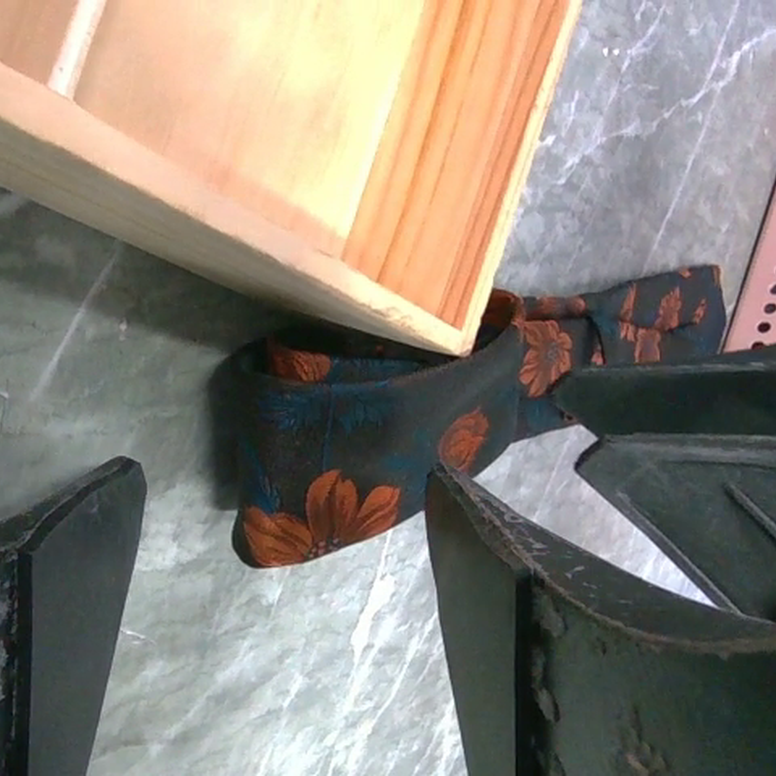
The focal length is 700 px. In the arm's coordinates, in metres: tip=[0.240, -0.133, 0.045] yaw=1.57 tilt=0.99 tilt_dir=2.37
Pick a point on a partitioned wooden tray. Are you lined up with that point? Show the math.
Partitioned wooden tray: pixel (293, 141)
Where the gripper would land if lowered vertically: (252, 464)
Offset right in the image: about 0.033 m
Offset up in the image: about 0.072 m
Image right, in the arm's axes = (cos(yaw), sin(yaw)) = (cos(1.57), sin(1.57)) = (0.001, 1.000)
Image up, in the arm's axes = (-sin(yaw), cos(yaw)) = (-1.000, 0.001)
Move = offset right * image right + offset up * image up = 0.033 * (0.001, 1.000) + 0.072 * (-1.000, 0.001) = (-0.072, 0.033) m
New position = tip + move = (0.240, -0.133) + (-0.072, 0.033) = (0.168, -0.100) m
Length of the move = sqrt((-0.072)^2 + 0.033^2) = 0.079 m
Lined up (within 0.02 m)? 0.079 >= 0.02, so no
